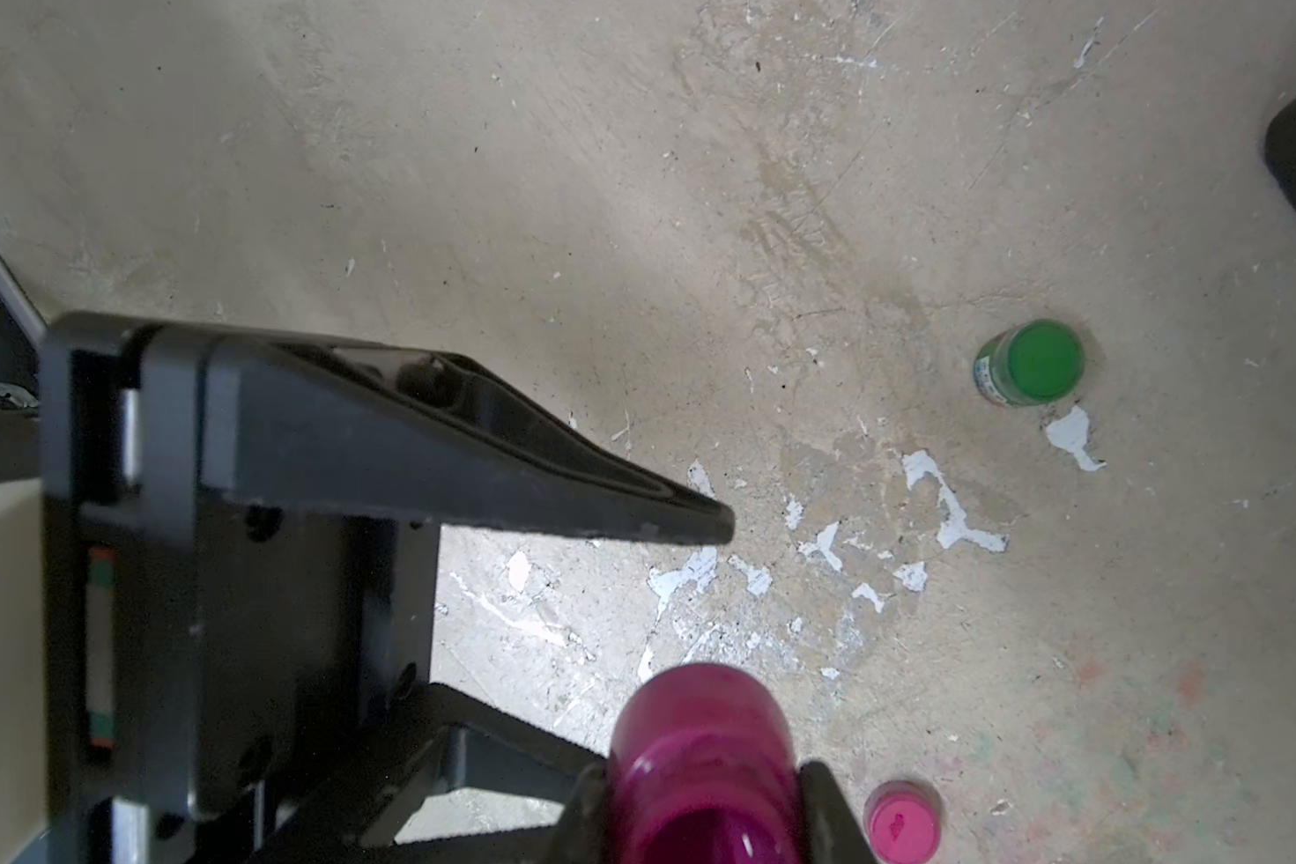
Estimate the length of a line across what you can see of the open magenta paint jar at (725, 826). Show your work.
True size ≈ 2.6 cm
Opposite edges: (609, 831), (801, 824)
Apparent size = √((801 − 609)² + (831 − 824)²) = 192 px
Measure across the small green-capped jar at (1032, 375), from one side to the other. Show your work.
True size ≈ 3.3 cm
Opposite edges: (1014, 328), (1044, 405)
Apparent size = √((1044 − 1014)² + (405 − 328)²) = 83 px
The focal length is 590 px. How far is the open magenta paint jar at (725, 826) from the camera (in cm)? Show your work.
Distance = focal length × true size ÷ apparent size = 590 × 2.6 ÷ 192 = 8.0 cm
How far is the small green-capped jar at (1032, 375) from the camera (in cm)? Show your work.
Distance = focal length × true size ÷ apparent size = 590 × 3.3 ÷ 83 = 23.5 cm
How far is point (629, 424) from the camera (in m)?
0.292
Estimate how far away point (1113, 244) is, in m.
0.283
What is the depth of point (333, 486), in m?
0.089
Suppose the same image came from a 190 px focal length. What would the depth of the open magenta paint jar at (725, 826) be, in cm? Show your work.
Distance = focal length × true size ÷ apparent size = 190 × 2.6 ÷ 192 = 2.6 cm
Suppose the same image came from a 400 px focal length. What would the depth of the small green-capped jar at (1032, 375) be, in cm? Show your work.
Distance = focal length × true size ÷ apparent size = 400 × 3.3 ÷ 83 = 15.9 cm
